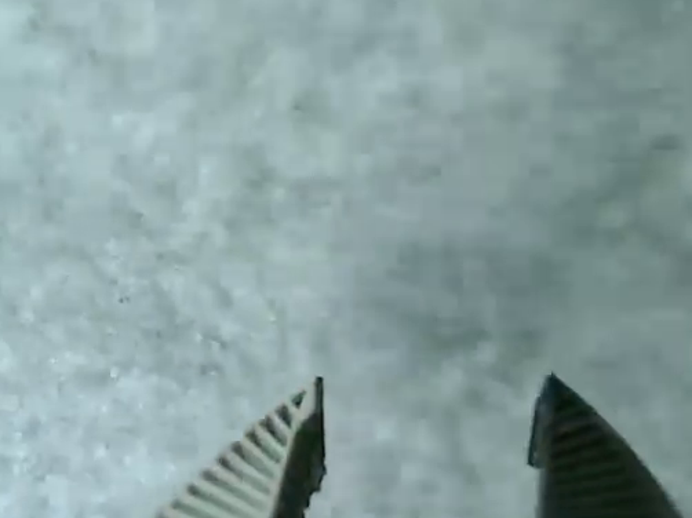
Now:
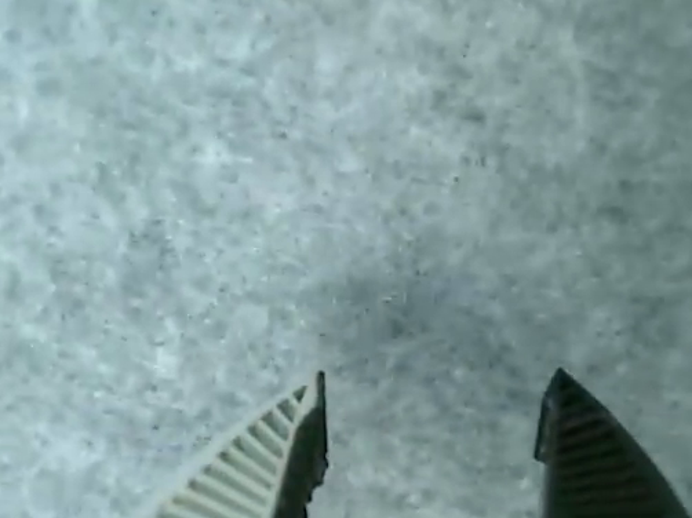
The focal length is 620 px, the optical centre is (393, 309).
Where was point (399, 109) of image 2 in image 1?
[9, 40]
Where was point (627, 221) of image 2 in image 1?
[210, 88]
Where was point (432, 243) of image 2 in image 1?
[60, 139]
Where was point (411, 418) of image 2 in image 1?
[85, 292]
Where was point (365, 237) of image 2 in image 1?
[8, 146]
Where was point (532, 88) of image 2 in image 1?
[105, 1]
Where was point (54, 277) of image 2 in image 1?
out of view
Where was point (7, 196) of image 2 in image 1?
out of view
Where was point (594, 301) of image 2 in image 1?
[204, 159]
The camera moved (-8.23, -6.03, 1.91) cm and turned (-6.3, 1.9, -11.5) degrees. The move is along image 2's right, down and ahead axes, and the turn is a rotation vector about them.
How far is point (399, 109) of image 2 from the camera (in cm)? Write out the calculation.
Match in image 1: (9, 40)
Lens distortion: small
Without the rotation = (9, 40) rotated by (6.3, -1.9, 11.5) degrees = (28, -134)
Shift in x = 28 − 399 = -371 px
Pixels from centre = 28 − 393 = -365 px
Depth = (focal length × move right − pixels from centre × move ahead) / shift = (620 × (-8.23) − (-365) × 1.91) / (-371) = (-5102.6 − (-697.15)) / (-371) = -4405.45 / (-371) = 11.9 cm
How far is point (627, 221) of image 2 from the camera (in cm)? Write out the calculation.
Match in image 1: (210, 88)
Lens distortion: small
Without the rotation = (210, 88) rotated by (6.3, -1.9, 11.5) degrees = (236, -31)
Shift in x = 236 − 627 = -391 px
Pixels from centre = 236 − 393 = -157 px
Depth = (focal length × move right − pixels from centre × move ahead) / shift = (620 × (-8.23) − (-157) × 1.91) / (-391) = (-5102.6 − (-299.87)) / (-391) = -4802.73 / (-391) = 12.3 cm
